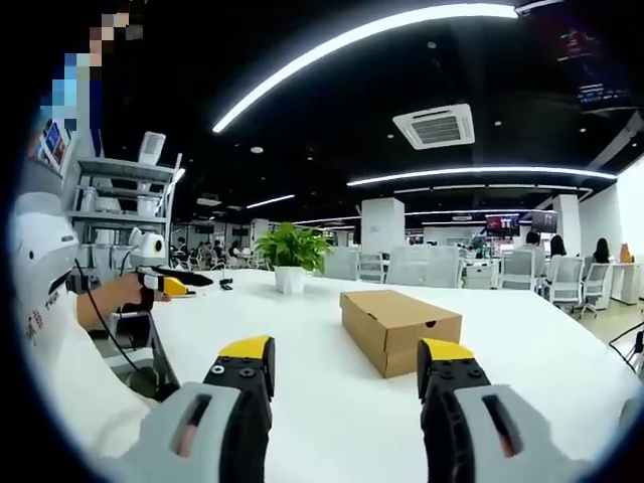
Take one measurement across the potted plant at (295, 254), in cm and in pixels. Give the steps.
Physical span ≈ 26.5 cm
Edges: (275, 269), (321, 236)
Span in pixels = √((321 - 275)² + (269 - 236)²) = 57 px
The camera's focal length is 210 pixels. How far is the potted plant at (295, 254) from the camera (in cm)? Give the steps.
Depth = focal length × physical span / span in pixels = 210 × 26.5 / 57 = 97.6 cm
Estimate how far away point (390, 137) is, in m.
2.77
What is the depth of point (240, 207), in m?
5.36
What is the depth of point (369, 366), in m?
0.34
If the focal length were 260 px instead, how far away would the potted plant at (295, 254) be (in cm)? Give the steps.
Depth = focal length × physical span / span in pixels = 260 × 26.5 / 57 = 120.9 cm
